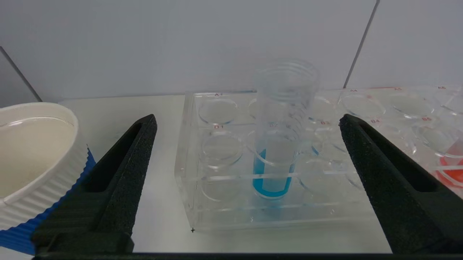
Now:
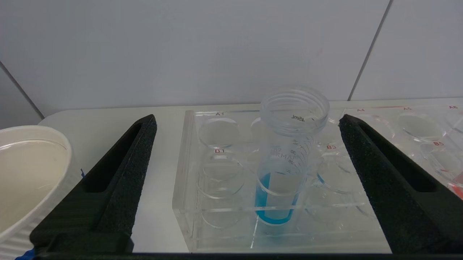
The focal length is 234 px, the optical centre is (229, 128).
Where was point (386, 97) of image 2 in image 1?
[378, 79]
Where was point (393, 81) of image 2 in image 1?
[384, 62]
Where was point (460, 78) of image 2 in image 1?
[448, 58]
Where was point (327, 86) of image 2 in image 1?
[320, 68]
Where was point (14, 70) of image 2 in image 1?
[15, 59]
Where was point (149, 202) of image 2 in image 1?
[152, 180]
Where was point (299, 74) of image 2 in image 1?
[293, 57]
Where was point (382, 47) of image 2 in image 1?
[372, 28]
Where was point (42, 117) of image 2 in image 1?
hidden
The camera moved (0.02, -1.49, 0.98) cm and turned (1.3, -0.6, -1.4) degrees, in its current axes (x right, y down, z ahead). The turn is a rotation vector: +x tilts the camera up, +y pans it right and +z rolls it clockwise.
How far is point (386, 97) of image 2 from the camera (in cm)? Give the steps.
In image 1: (378, 79)
Lens distortion: small
Without the rotation = (378, 79) rotated by (-1.3, 0.6, 1.4) degrees = (382, 88)
Shift in y = 88 - 97 = -9 px, too small to triangulate
Estimated depth ~ 31.1 cm
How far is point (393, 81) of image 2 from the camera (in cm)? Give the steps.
In image 1: (384, 62)
Lens distortion: small
Without the rotation = (384, 62) rotated by (-1.3, 0.6, 1.4) degrees = (388, 71)
Shift in y = 71 - 81 = -10 px
Pixels from centre = 71 - 128 = -57 px
Depth = (focal length * move down - pixels from centre * move ahead) / shift = (234 * (-1.49) - (-57) * 0.98) / (-10) = (-348.66 - (-55.86)) / (-10) = -292.8 / (-10) = 29.3 cm
